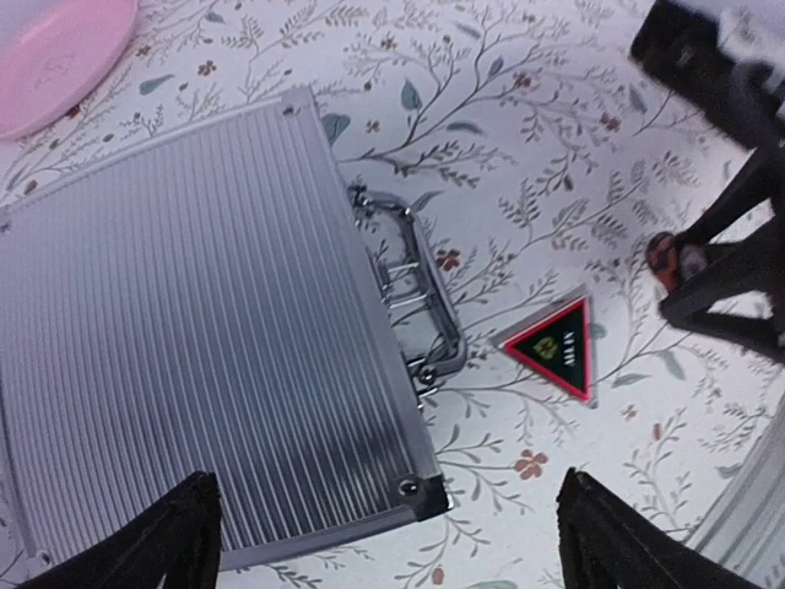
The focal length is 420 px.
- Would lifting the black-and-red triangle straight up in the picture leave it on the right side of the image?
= yes
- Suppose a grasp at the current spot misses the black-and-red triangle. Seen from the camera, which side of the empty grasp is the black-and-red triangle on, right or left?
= right
